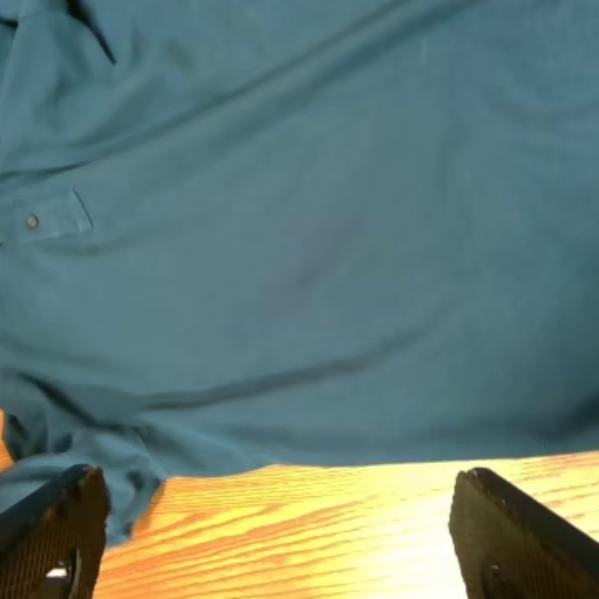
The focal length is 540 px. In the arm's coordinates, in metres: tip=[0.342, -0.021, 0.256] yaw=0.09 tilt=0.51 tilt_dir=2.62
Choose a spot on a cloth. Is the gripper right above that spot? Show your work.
Cloth: pixel (340, 233)
Going straight down, the gripper lands at: (459, 300)
Error right in the image ≈ -0.078 m
Error up in the image ≈ 0.040 m
Image right, in the arm's axes = (cos(yaw), sin(yaw)) = (cos(0.09), sin(0.09)) = (0.996, 0.090)
Image up, in the arm's axes = (-sin(yaw), cos(yaw)) = (-0.090, 0.996)
Move = error right × image right + error up × image up = -0.078 × (0.996, 0.090) + 0.040 × (-0.090, 0.996) = (-0.081, 0.033) m
Target = tip + move = (0.342, -0.021) + (-0.081, 0.033) = (0.261, 0.012) m
Distance to move = √((-0.081)² + 0.033²) = 0.087 m
Lined up (within 0.02 m)? 0.087 ≥ 0.02, so no
